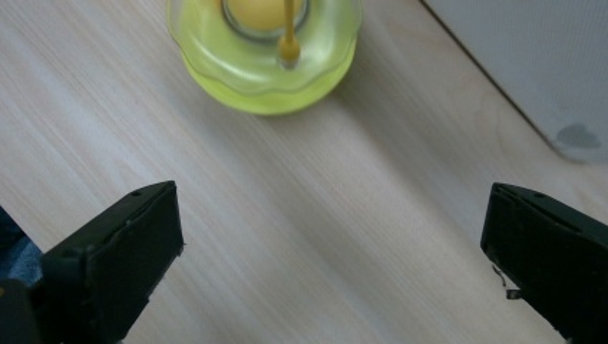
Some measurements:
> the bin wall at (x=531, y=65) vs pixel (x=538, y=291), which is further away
The farther one is the bin wall at (x=531, y=65).
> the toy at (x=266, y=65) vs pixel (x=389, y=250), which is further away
The farther one is pixel (x=389, y=250).
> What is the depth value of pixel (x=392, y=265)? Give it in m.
Estimated at 0.182 metres.
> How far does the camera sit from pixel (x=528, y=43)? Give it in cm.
It's about 15.1 centimetres away.
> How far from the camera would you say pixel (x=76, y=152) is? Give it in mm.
Maybe 179 millimetres.
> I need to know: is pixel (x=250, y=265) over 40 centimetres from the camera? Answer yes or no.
no
